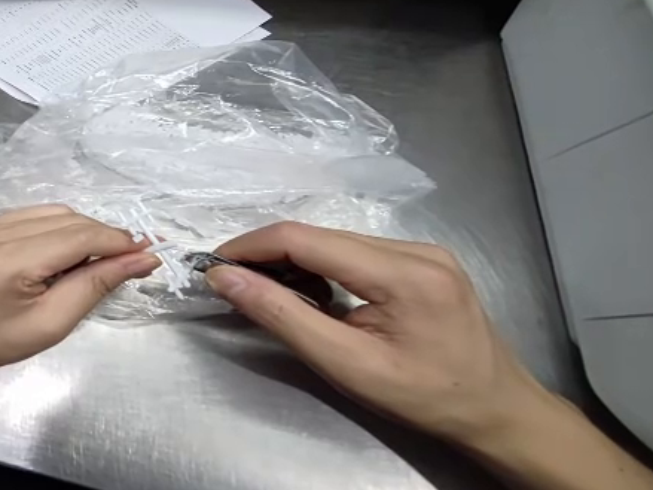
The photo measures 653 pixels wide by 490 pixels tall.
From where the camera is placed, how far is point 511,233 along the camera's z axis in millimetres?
394

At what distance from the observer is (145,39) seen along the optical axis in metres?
0.35

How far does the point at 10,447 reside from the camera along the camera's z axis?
23.2 cm

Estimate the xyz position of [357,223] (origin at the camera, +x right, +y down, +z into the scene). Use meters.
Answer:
(0.019, -0.016, 0.348)

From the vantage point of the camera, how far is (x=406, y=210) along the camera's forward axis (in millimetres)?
372

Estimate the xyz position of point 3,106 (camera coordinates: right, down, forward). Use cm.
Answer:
(-20.9, -13.3, 29.0)

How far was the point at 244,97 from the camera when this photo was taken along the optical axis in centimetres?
34.8

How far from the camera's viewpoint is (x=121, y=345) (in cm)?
27.3

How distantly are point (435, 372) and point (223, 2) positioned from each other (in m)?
0.36

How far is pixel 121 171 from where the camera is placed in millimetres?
305

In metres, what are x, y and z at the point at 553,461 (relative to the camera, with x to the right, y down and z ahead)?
(0.065, 0.098, 0.261)

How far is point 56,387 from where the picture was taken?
25.0 centimetres

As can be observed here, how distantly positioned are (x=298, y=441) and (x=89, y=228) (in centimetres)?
18.4

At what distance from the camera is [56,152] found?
0.29 meters
